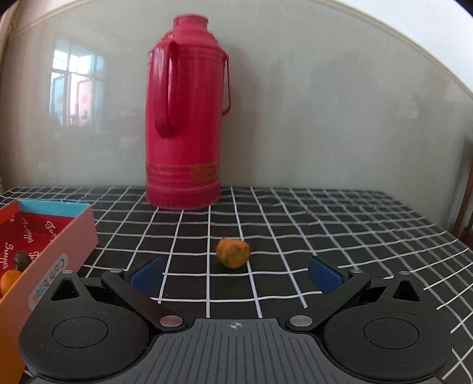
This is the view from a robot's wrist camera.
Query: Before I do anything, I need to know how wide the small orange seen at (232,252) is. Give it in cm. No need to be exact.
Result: 4
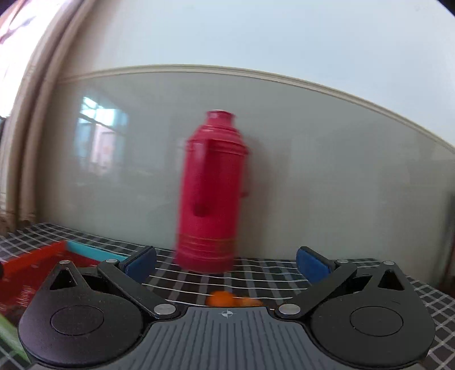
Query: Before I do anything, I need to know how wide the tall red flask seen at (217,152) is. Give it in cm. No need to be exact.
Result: 13
